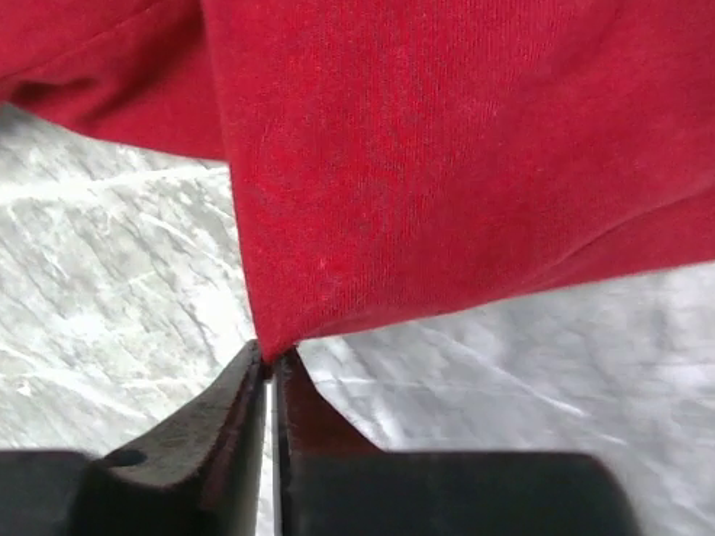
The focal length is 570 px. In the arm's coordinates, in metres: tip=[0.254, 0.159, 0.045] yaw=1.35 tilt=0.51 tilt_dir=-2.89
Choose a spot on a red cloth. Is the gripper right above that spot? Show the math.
Red cloth: pixel (454, 123)
Going straight down, the gripper lands at: (285, 327)
Gap right in the picture ≈ 0.041 m
Gap up in the picture ≈ 0.055 m
Picture right, in the arm's axes = (cos(yaw), sin(yaw)) = (cos(1.35), sin(1.35)) = (0.219, 0.976)
Picture up, in the arm's axes = (-sin(yaw), cos(yaw)) = (-0.976, 0.219)
Move = gap right · picture right + gap up · picture up = 0.041 · (0.219, 0.976) + 0.055 · (-0.976, 0.219) = (-0.045, 0.052) m
Target = tip + move = (0.254, 0.159) + (-0.045, 0.052) = (0.209, 0.211) m
Length of the move = √((-0.045)² + 0.052²) = 0.069 m
Lined up (within 0.02 m)? 0.069 ≥ 0.02, so no
